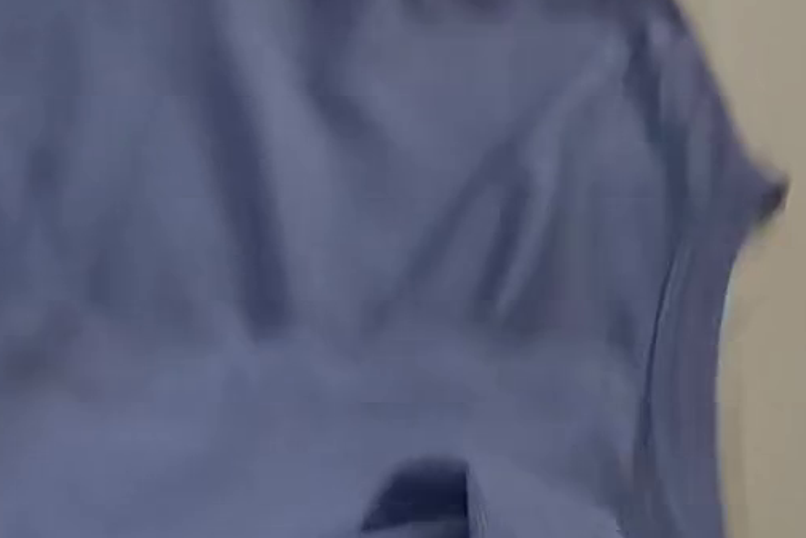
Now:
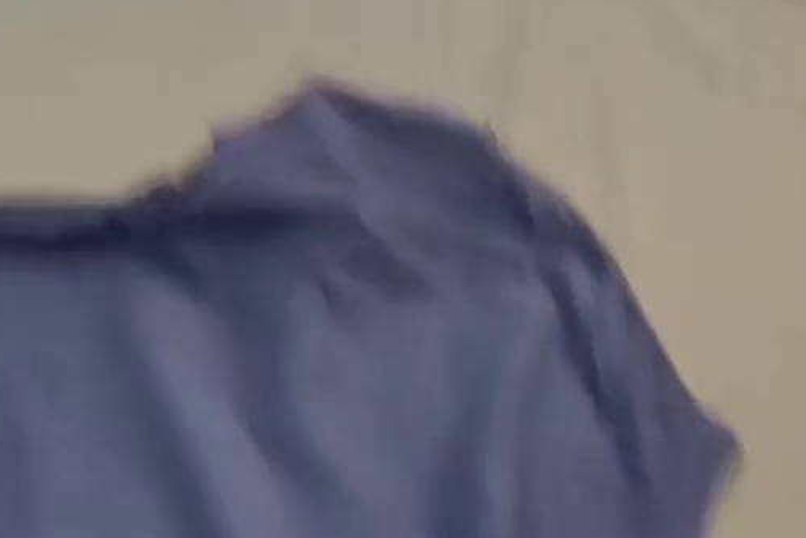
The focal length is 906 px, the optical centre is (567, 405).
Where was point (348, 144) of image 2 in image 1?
out of view
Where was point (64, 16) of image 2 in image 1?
out of view
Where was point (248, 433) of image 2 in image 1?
[305, 87]
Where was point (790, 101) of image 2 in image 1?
out of view
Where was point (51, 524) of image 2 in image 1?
[92, 131]
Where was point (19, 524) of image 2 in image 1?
[60, 127]
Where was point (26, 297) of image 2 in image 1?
out of view
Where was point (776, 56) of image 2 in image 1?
out of view
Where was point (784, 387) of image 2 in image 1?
out of view
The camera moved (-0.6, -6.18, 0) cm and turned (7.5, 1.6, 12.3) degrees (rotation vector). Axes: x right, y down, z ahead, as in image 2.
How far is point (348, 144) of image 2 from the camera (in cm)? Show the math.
Same point in image 1: out of view, so can't triangulate
Depth by eye ≈ 40.9 cm
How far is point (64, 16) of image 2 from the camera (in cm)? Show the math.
Same point in image 1: out of view, so can't triangulate
Depth by eye ≈ 62.1 cm
